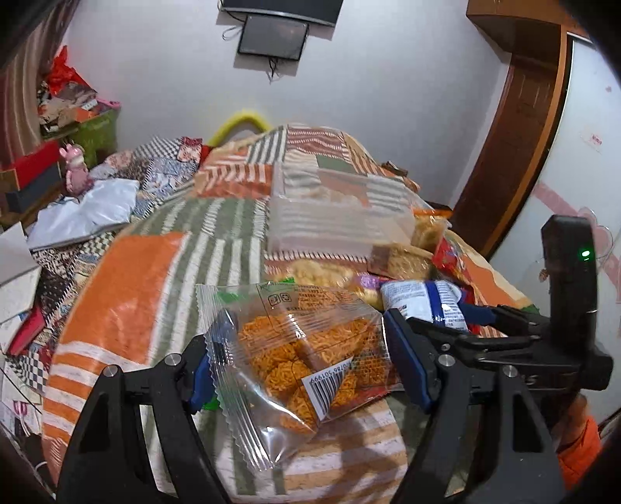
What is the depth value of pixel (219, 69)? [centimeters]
Pixel (219, 69) sits 111.1 cm from the camera.
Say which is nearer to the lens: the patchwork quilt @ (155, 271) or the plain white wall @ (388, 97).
For the patchwork quilt @ (155, 271) versus the plain white wall @ (388, 97), closer to the camera is the patchwork quilt.
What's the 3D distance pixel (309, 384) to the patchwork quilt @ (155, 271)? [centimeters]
A straight line from pixel (309, 384) to the patchwork quilt @ (155, 271) would be 21.1 cm long.
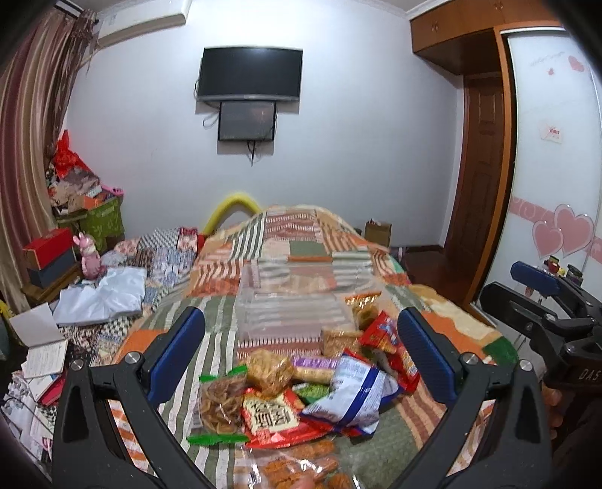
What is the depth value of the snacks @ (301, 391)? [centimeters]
The snacks @ (301, 391) sits 24.6 cm from the camera.
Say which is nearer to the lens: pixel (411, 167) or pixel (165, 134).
For pixel (411, 167) versus pixel (165, 134), closer to the camera is pixel (165, 134).
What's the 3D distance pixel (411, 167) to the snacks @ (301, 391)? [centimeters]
A straight line from pixel (411, 167) to the snacks @ (301, 391) would be 212.5 cm long.
